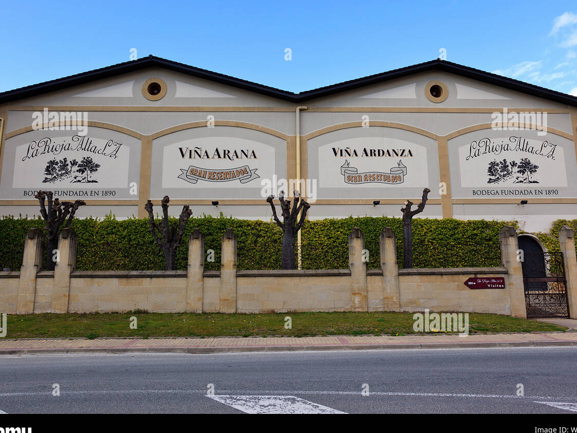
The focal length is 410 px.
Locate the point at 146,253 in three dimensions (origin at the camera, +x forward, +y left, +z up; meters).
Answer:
(19.21, 6.71, -1.72)

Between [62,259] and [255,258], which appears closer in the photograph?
[62,259]

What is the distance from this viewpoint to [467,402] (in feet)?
17.1

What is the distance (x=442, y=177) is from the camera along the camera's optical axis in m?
22.9

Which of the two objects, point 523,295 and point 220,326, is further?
point 523,295

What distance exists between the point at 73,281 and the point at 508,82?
24.4 metres

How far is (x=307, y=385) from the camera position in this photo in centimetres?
622

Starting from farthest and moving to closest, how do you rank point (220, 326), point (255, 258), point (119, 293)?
point (255, 258), point (119, 293), point (220, 326)

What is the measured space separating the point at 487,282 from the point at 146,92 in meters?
20.1

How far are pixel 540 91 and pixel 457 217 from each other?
9047mm

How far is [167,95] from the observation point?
23.6 metres

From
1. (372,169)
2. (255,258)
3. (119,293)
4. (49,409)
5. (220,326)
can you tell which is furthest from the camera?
(372,169)

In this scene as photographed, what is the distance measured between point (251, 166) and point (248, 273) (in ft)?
30.0

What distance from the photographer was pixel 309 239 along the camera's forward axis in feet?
68.2

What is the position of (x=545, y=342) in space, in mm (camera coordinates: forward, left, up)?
(10625, -6697, -3287)

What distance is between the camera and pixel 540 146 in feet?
76.6

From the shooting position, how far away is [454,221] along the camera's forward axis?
20.9 metres

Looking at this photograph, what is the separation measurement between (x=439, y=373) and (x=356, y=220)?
14002mm

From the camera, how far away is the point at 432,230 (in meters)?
20.7

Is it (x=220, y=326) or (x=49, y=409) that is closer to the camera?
(x=49, y=409)

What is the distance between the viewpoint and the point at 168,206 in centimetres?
2206

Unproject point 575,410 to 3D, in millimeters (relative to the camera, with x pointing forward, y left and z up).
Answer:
(4845, -3404, -2298)

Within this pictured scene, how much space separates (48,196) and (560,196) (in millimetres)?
25877
